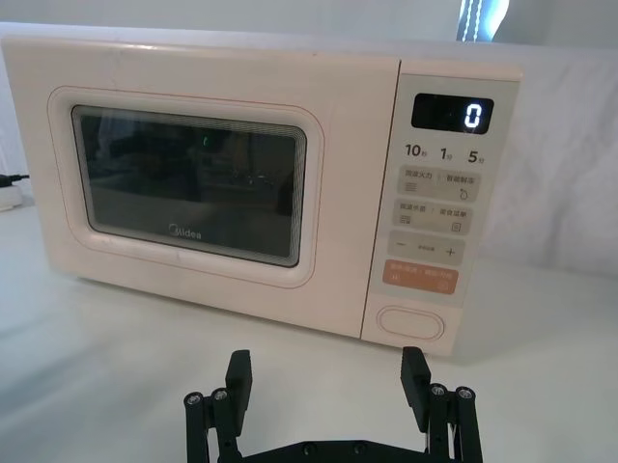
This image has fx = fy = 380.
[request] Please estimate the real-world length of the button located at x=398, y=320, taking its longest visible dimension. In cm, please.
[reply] 5.7 centimetres
